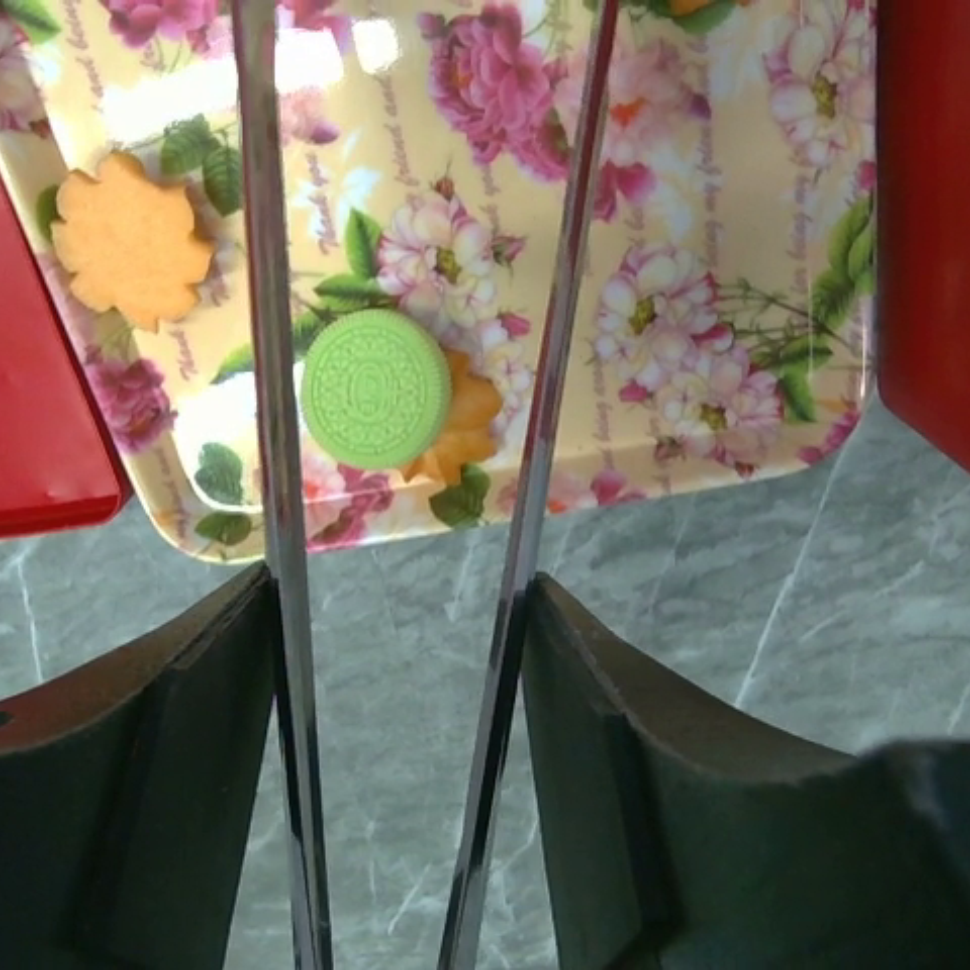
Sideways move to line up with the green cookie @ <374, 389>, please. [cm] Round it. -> Left 1 centimeter.
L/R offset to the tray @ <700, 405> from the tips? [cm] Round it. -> Right 8 centimeters.
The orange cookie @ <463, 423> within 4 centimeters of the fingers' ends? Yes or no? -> No.
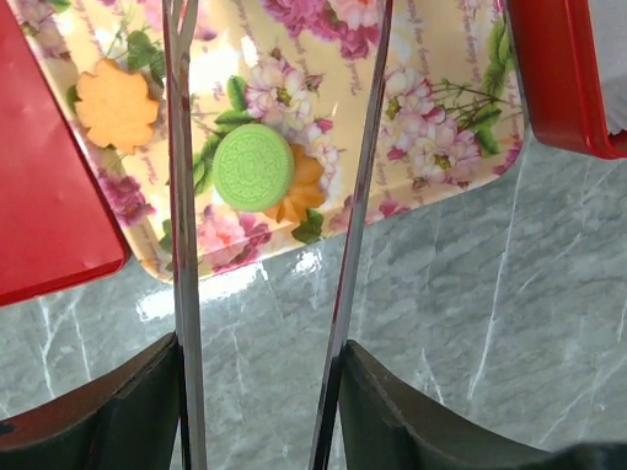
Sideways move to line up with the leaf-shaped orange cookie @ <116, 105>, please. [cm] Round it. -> Left 8 centimeters.
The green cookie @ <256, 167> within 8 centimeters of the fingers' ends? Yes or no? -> No.
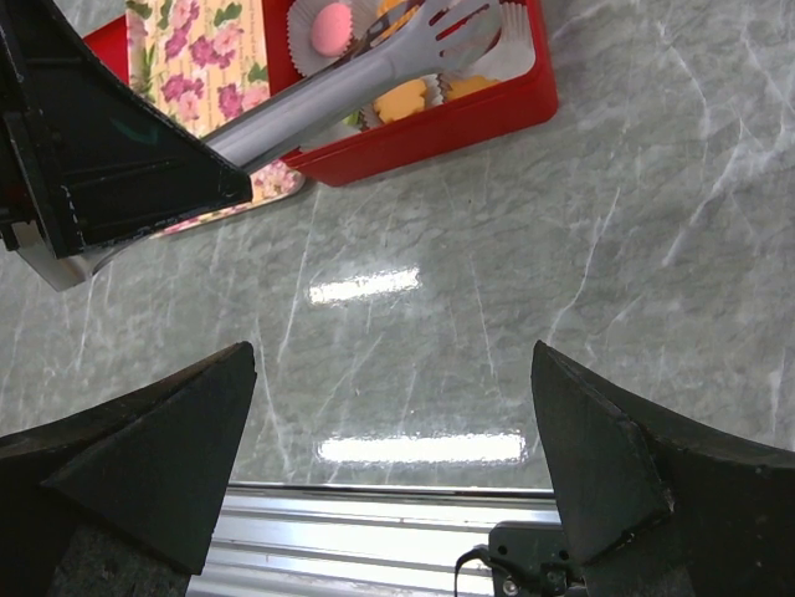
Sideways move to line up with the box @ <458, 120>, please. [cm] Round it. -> Right 4 centimeters.
